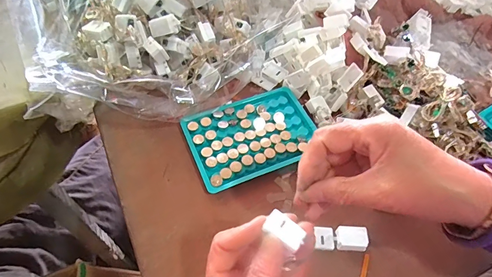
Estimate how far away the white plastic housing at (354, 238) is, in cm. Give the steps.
Edges: (336, 238), (368, 238)
Physical size ~ 2.8 cm
Apparent size = 368 - 336 = 32 px
Focal length ~ 350 px
Depth = focal length * physical size / apparent size = 350 * 2.8 / 32 = 30.6 cm
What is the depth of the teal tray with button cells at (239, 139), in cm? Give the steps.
Edges: (192, 157), (307, 113)
Physical size ~ 13.0 cm
Apparent size = sqrt((307 - 192)**2 + (157 - 113)**2) = 123 px
Depth = focal length * physical size / apparent size = 350 * 13.0 / 123 = 37.0 cm
